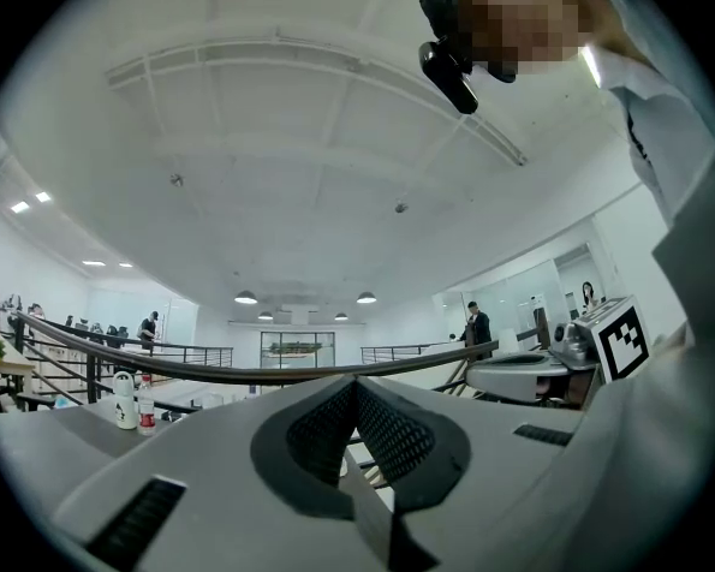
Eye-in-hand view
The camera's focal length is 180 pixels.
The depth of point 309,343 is 652 centimetres.
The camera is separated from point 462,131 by 181 centimetres.
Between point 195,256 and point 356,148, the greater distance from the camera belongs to point 195,256.
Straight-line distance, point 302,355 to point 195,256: 469 centimetres.
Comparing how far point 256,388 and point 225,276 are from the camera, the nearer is point 225,276.
